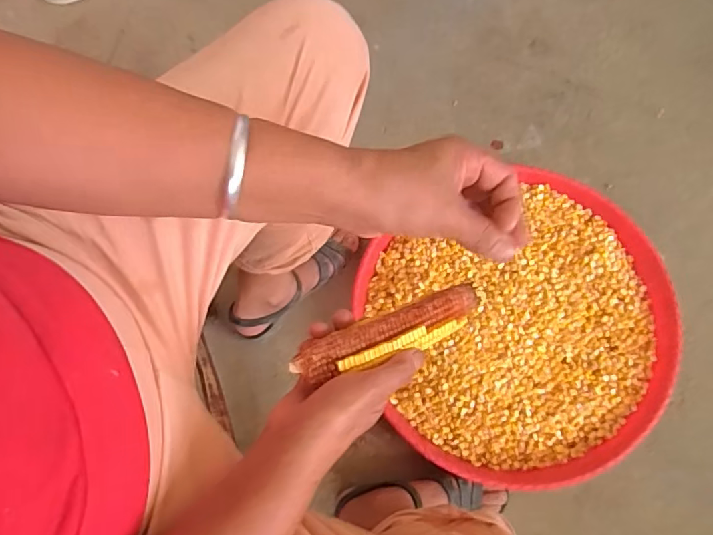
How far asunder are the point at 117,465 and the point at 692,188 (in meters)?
0.905

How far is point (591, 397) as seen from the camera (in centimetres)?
71.7

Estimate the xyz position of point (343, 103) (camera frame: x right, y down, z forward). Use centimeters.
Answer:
(-1.1, -14.4, 44.6)

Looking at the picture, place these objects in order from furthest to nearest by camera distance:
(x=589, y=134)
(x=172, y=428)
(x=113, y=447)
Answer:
1. (x=589, y=134)
2. (x=172, y=428)
3. (x=113, y=447)

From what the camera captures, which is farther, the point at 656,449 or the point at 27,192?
the point at 656,449

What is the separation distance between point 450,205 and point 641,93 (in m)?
0.803

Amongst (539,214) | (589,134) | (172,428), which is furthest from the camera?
(589,134)

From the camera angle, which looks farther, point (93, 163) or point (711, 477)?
point (711, 477)

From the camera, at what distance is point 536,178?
0.799 metres

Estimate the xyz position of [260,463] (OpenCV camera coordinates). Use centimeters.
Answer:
(-6.3, 12.9, 34.1)

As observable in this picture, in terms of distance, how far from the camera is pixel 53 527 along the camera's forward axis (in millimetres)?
283

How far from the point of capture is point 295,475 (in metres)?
0.334

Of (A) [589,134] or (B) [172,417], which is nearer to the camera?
(B) [172,417]

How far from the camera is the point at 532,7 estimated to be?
970 millimetres

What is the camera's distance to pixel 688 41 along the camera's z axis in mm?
922

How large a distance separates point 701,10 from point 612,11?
17.1cm

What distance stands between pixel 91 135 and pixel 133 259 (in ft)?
0.559

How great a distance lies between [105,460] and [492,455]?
547 millimetres

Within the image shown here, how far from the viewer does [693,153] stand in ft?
2.773

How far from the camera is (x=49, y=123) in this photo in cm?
25.1

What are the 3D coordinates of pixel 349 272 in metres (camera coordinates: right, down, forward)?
(-0.010, 0.008, 0.806)

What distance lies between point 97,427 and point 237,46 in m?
0.303

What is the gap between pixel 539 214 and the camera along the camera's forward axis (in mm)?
797
